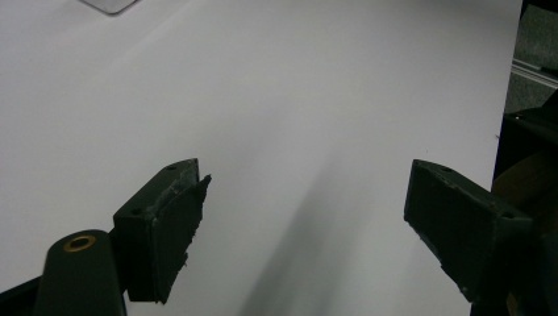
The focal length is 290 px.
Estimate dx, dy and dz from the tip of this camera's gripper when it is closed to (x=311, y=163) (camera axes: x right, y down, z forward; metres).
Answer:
(0.012, -0.004, 0.076)

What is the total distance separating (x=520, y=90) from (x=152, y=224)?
1471 mm

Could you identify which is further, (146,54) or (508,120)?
(508,120)

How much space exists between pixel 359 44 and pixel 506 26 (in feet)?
0.487

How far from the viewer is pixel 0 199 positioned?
16.8cm

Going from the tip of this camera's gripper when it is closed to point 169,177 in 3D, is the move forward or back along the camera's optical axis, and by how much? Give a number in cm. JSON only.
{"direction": "back", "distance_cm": 3.1}

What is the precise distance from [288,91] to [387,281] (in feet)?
0.469

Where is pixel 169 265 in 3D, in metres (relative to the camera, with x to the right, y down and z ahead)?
(-0.028, 0.027, 0.072)

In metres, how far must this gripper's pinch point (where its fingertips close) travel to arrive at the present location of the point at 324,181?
0.074

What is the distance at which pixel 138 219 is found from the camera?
0.210ft

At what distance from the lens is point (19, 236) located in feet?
0.522

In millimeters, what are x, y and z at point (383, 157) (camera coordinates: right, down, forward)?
(71, -1, 195)

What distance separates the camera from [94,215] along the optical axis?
16.7cm

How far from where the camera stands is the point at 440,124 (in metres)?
0.210

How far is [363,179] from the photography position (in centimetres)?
18.6

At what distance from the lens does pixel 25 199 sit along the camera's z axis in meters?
0.169

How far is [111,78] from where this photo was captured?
21.5cm

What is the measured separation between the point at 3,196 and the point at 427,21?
351 millimetres

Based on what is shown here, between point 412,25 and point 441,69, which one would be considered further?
point 412,25

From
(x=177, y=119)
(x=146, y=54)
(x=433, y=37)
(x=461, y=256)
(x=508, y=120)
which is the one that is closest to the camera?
(x=461, y=256)

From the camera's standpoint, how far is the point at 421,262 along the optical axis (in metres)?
0.163

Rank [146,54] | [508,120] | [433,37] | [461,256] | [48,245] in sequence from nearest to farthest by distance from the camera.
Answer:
1. [461,256]
2. [48,245]
3. [146,54]
4. [433,37]
5. [508,120]

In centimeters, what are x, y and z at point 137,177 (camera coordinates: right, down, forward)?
(-8.9, 1.2, 17.9)

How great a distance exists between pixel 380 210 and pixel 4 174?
0.234 m

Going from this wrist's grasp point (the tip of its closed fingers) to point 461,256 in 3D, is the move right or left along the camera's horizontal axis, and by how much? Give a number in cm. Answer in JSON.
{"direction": "right", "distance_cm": 3.8}

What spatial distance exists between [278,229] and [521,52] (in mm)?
1579
